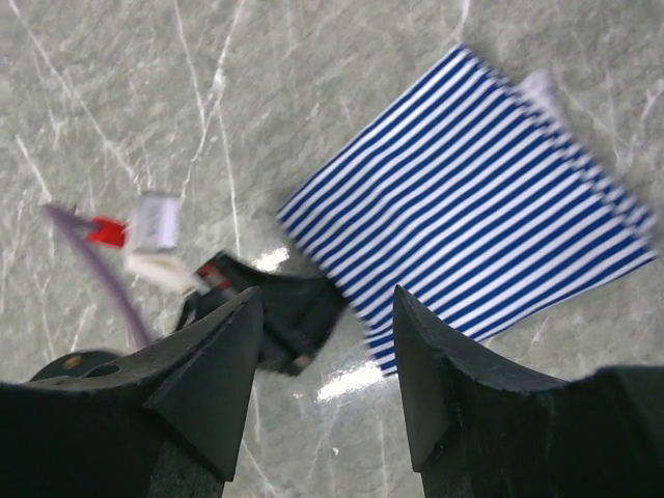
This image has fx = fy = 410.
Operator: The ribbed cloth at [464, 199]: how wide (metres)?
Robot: 0.206
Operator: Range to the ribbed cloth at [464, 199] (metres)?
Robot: 0.307
